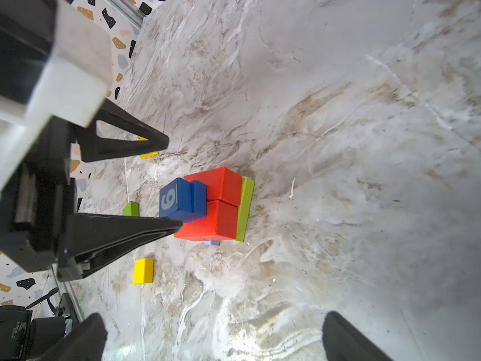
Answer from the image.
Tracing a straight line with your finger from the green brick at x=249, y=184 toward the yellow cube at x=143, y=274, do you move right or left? Left.
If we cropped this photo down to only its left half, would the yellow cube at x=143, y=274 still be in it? Yes.
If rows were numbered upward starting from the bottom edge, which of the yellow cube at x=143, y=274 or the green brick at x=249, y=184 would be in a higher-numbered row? The green brick.
